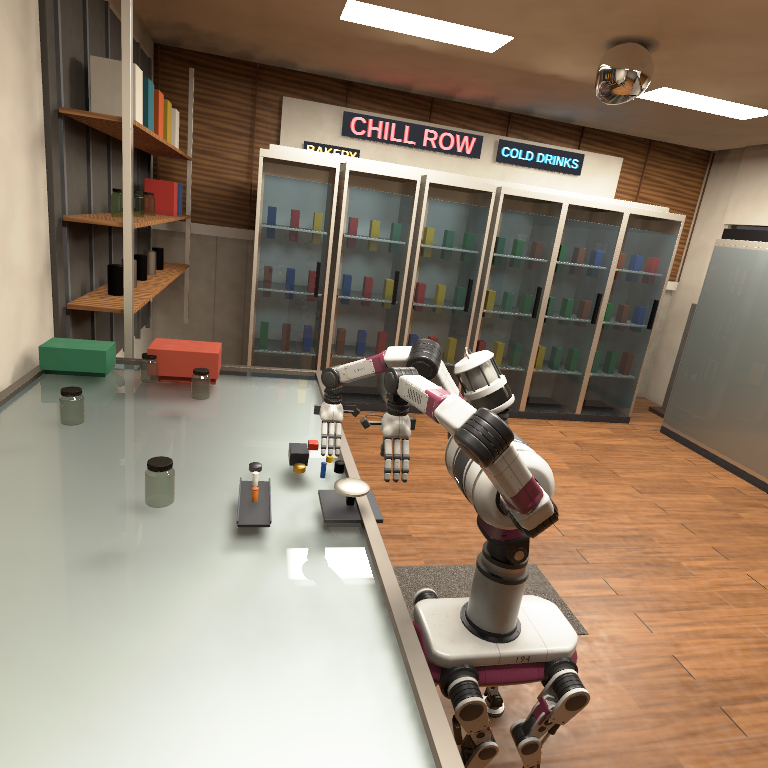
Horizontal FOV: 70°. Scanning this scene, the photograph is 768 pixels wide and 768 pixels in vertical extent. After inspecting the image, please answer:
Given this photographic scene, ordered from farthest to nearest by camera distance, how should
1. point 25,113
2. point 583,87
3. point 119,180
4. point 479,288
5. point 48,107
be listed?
point 479,288 > point 583,87 > point 119,180 > point 48,107 > point 25,113

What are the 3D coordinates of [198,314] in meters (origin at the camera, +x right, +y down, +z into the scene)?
(-1.918, -0.719, 5.614)

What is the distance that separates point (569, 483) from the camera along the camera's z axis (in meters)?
4.217

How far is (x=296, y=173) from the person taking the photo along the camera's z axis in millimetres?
4911

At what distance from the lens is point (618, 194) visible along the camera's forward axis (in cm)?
617.0

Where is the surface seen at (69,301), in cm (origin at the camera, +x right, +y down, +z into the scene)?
(-168.4, -44.2, 290.6)

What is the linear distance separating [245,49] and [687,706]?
5424 millimetres

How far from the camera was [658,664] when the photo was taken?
96.95 inches

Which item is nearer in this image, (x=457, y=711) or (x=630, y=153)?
(x=457, y=711)

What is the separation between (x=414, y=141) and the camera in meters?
5.427

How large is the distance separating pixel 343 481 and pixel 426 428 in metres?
3.316

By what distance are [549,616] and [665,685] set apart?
38.85 inches

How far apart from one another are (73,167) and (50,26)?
2.124 feet

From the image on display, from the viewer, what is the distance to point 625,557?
329.4cm

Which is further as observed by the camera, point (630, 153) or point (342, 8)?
point (630, 153)

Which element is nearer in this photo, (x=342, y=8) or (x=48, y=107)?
(x=48, y=107)

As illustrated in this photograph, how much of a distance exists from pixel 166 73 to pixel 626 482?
17.568 feet

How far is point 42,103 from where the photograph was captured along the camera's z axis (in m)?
2.528

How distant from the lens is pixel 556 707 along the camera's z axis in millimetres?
1624

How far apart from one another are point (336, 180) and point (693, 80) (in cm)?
273.8

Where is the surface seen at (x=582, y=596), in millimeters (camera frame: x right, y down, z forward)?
(1050, 1124, 2871)

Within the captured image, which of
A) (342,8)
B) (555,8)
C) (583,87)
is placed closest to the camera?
(555,8)

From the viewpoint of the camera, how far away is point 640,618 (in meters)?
2.758
